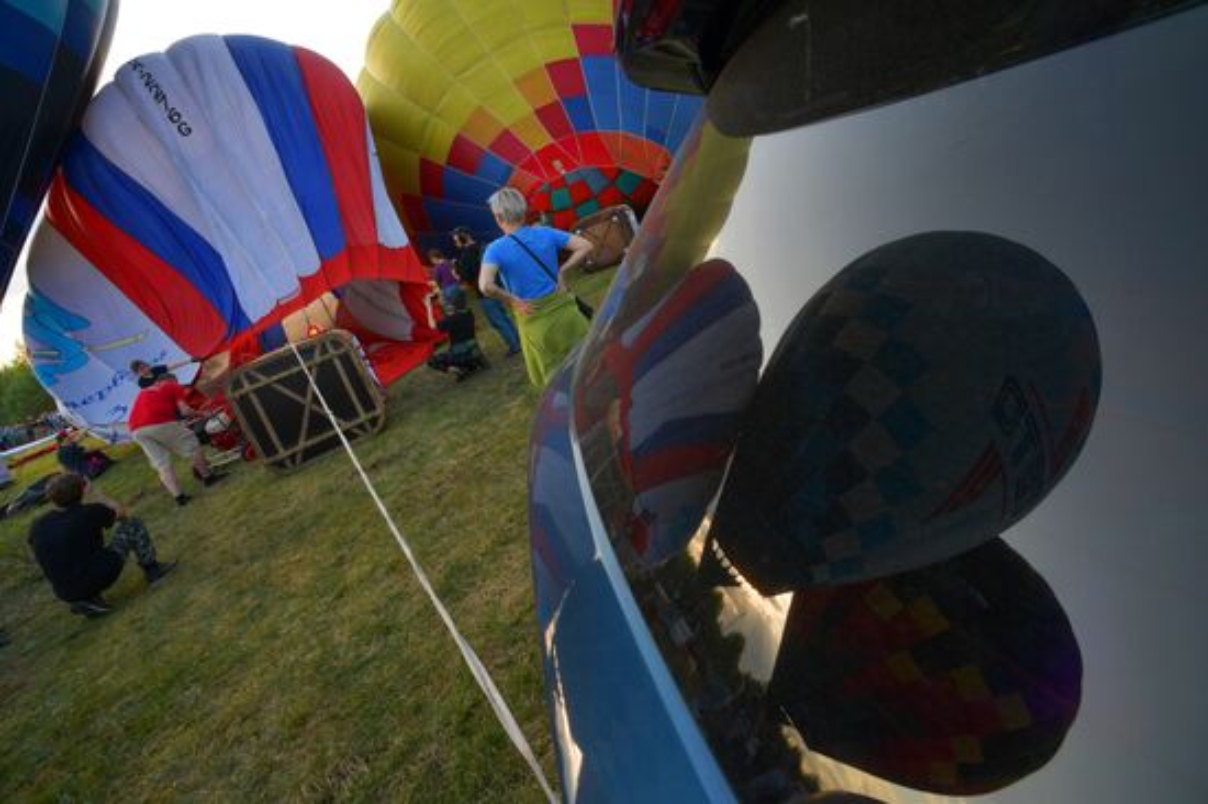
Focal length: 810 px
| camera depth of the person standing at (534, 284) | 4.94 m |
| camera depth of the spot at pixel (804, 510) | 1.71 m |
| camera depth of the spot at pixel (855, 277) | 1.72 m |
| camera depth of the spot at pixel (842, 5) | 1.73 m |
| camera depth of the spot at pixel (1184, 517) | 1.49 m |
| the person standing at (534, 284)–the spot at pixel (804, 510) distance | 3.48 m |
